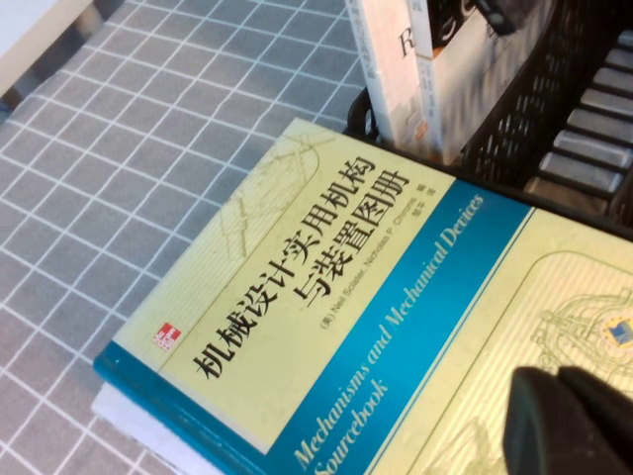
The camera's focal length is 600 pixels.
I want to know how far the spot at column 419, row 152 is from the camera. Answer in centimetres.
It's 40.5 cm away.
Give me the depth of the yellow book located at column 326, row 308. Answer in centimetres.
Roughly 30.8 cm.
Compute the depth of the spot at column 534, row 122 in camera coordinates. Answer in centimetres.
I'd estimate 42.5 cm.
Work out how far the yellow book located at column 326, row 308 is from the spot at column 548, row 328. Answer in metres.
Around 0.106 m, point to point.
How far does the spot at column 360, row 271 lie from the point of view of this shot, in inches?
Depth: 12.4 in.
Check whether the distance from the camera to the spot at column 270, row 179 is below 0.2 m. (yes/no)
No
